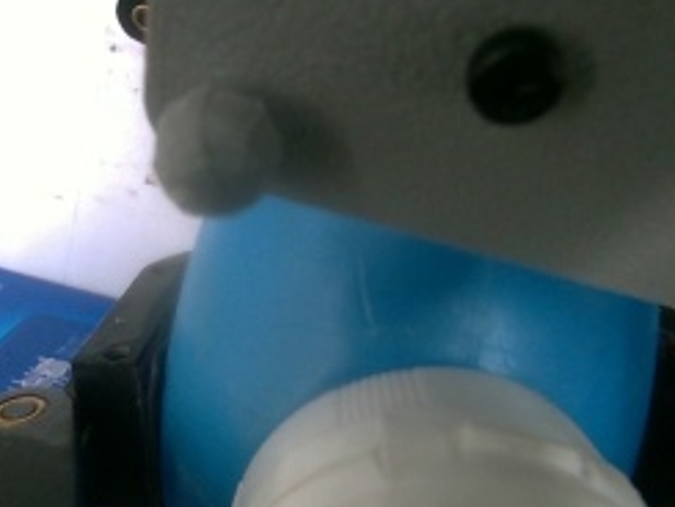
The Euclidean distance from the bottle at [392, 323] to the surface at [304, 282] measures 11 mm.
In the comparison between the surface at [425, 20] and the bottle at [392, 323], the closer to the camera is the surface at [425, 20].
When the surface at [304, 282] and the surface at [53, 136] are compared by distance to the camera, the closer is the surface at [304, 282].
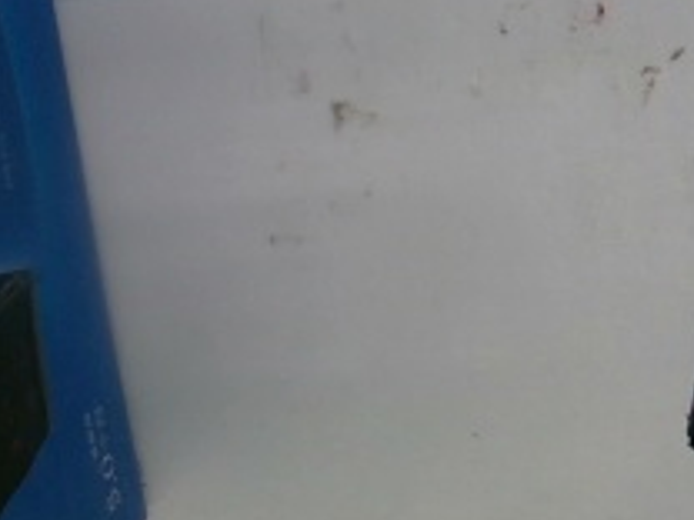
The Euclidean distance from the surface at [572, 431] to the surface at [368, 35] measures 140 mm.
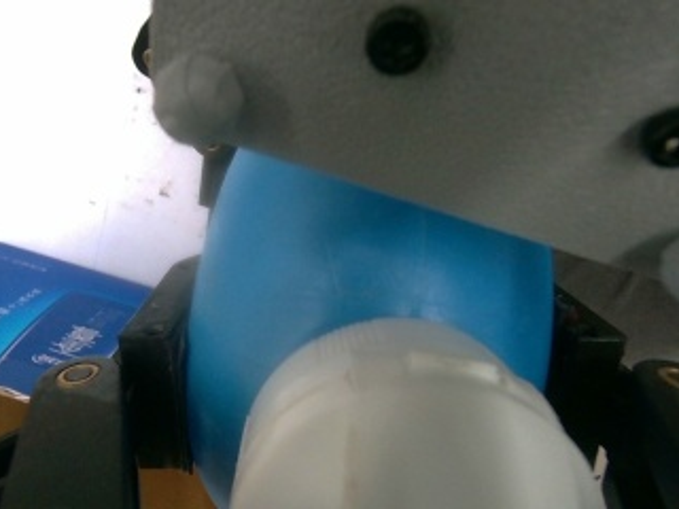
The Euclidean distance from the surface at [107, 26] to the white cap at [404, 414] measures 357 mm.
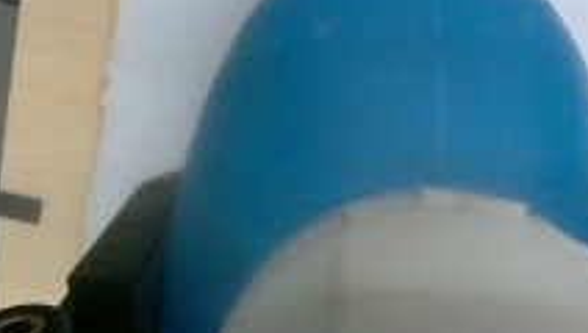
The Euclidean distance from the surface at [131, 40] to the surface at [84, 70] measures 49 mm.
